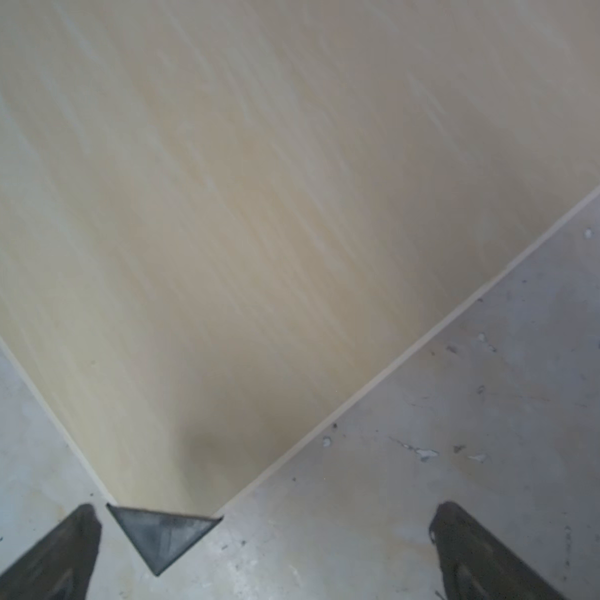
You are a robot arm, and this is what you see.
### tcp to the board at (x=216, y=194) along the approach axis, how far
In centimeters, please. Answer in JSON.
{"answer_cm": 9.0}

### How do I reposition the tool tip sideways and up or down so it's aimed at the board at (x=216, y=194)? In centimeters, please. Answer in JSON. Count left and up as positive.
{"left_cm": 2.4, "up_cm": 6.7}

